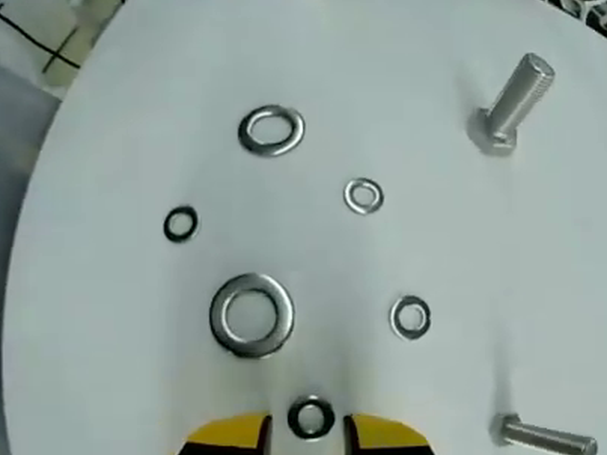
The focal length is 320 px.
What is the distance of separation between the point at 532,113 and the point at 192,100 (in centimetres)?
23.6

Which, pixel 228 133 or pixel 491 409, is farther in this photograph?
pixel 228 133

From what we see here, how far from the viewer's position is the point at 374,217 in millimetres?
145

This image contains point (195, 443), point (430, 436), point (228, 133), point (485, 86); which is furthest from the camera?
point (485, 86)

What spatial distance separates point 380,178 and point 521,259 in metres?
0.086

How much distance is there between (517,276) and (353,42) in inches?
7.21

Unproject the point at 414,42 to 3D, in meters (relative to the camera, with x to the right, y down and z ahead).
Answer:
(0.084, -0.145, 0.206)

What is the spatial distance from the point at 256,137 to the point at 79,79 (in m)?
0.186

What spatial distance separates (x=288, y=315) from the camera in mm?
127

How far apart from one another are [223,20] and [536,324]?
0.297 m

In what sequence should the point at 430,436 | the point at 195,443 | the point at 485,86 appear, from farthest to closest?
the point at 485,86
the point at 430,436
the point at 195,443

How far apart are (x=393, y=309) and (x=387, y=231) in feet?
0.117

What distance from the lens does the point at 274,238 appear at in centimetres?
14.1

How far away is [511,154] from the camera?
16.4 centimetres

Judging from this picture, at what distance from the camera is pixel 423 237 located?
0.142 m

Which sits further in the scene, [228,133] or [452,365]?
[228,133]

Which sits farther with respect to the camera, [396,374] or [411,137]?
[411,137]

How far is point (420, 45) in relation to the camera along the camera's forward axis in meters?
0.205

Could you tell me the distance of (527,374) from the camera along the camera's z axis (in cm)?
11.6

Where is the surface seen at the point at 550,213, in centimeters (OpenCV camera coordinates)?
(14.8, -1.5, 15.1)

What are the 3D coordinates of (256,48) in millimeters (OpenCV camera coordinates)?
(-31, -126, 197)

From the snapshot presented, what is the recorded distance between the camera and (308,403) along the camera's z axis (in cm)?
11.3

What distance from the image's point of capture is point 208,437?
7.5 centimetres
